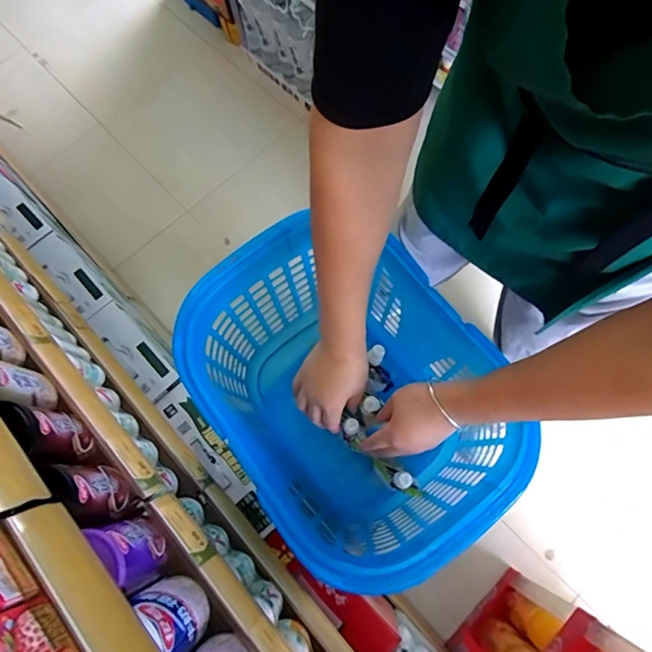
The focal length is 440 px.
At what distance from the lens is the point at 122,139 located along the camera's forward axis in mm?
1786

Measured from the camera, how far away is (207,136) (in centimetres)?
195.1

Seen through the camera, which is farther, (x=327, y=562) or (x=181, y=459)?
(x=181, y=459)

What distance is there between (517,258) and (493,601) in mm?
857

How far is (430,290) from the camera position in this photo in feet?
1.821

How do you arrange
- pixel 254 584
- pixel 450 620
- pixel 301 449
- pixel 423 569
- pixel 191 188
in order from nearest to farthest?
pixel 423 569, pixel 254 584, pixel 301 449, pixel 450 620, pixel 191 188

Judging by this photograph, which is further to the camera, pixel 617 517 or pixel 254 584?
pixel 617 517

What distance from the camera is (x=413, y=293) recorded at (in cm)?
58.4

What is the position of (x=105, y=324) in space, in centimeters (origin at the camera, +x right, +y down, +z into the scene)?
(-45.3, -0.2, 91.2)

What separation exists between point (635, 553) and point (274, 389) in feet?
4.817

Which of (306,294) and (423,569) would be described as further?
(306,294)

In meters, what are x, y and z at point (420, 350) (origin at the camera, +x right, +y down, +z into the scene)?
(0.145, 0.037, 0.681)

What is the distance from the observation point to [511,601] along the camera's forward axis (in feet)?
3.406

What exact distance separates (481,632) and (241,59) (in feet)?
7.203

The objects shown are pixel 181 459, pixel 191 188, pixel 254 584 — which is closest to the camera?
pixel 254 584

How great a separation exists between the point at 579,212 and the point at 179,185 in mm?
1710

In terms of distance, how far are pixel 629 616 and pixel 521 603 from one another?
0.676m

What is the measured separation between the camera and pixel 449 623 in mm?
1082

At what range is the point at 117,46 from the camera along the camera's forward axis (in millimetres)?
1840

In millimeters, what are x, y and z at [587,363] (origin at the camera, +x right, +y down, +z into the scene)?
(209, 30, 355)

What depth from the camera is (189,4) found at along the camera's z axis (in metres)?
1.714

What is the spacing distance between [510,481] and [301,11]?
1.321m

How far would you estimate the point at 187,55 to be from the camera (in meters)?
1.832
